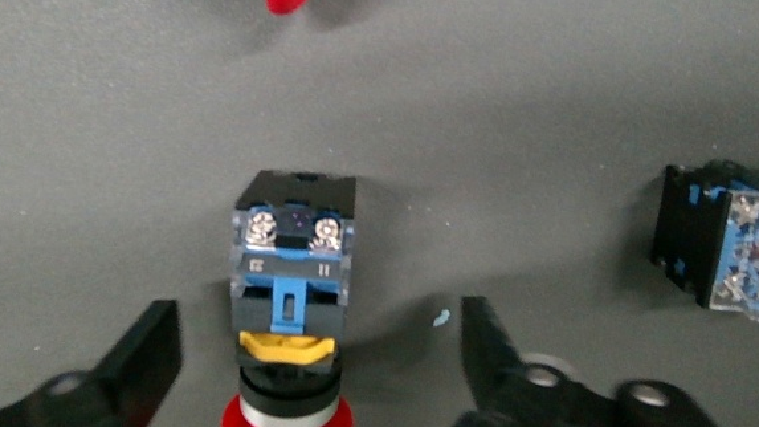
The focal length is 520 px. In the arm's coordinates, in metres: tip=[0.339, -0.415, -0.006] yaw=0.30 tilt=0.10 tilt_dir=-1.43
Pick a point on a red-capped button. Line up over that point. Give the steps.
Red-capped button: pixel (288, 275)
Going straight down, the gripper lands at: (322, 335)
Error right in the image ≈ -0.005 m
Error up in the image ≈ 0.036 m
Image right, in the arm's axes = (cos(yaw), sin(yaw)) = (cos(0.30), sin(0.30)) = (0.955, 0.296)
Image up, in the arm's axes = (-sin(yaw), cos(yaw)) = (-0.296, 0.955)
Move = error right × image right + error up × image up = -0.005 × (0.955, 0.296) + 0.036 × (-0.296, 0.955) = (-0.015, 0.033) m
Target = tip + move = (0.339, -0.415) + (-0.015, 0.033) = (0.324, -0.382) m
Length of the move = √((-0.015)² + 0.033²) = 0.036 m
Lined up to begin with (within 0.02 m)? 0.036 ≥ 0.02, so no
